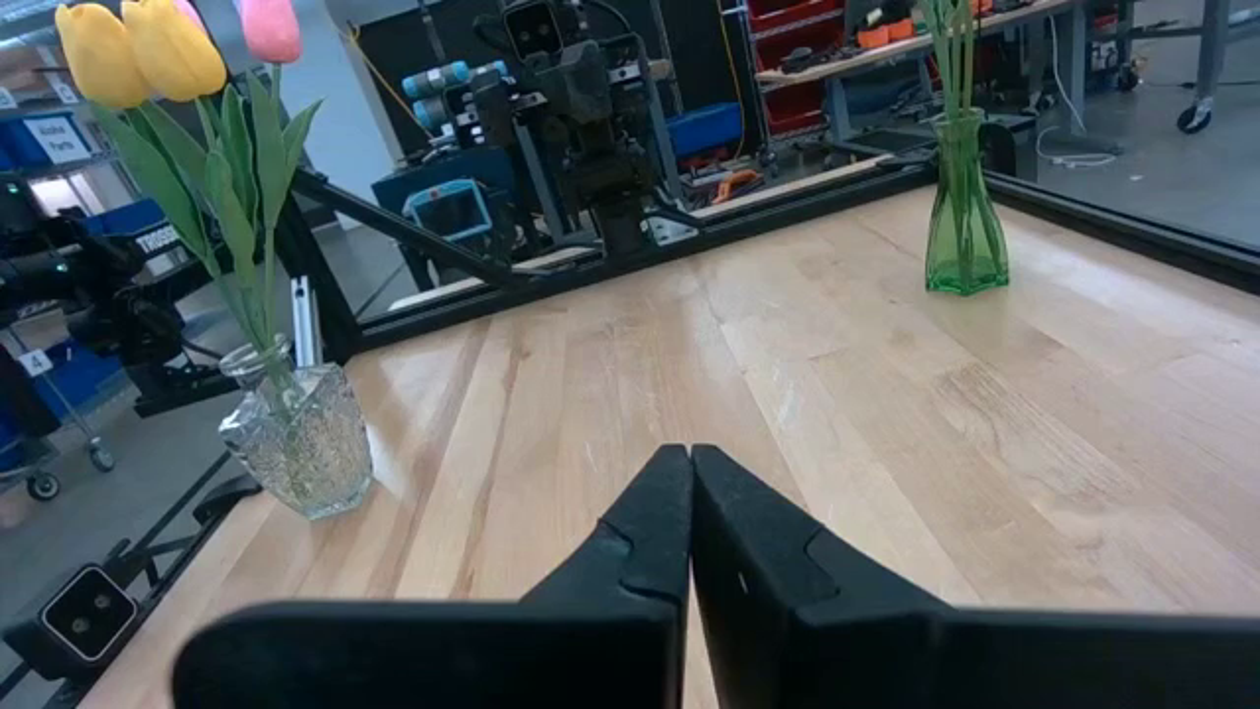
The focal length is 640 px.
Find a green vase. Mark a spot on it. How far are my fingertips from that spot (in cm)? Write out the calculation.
Where the fingertips would meet: at (695, 467), depth ≈ 10.9 cm
Green vase: at (969, 268), depth ≈ 46.9 cm
Forward = object depth − fingertip depth = 46.9 − 10.9 = 36.0 cm
Right of the fingertips ≈ 23.8 cm
Down from the fingertips ≈ -8.5 cm
Straight-line distance = √(forward² + right² + down²) = √(36.0² + 23.8² + (-8.5)²) = 44.0 cm
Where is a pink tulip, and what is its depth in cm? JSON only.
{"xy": [272, 40], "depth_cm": 43.9}
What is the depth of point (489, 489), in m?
0.43
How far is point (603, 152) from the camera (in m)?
0.68
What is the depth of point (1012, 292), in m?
0.46
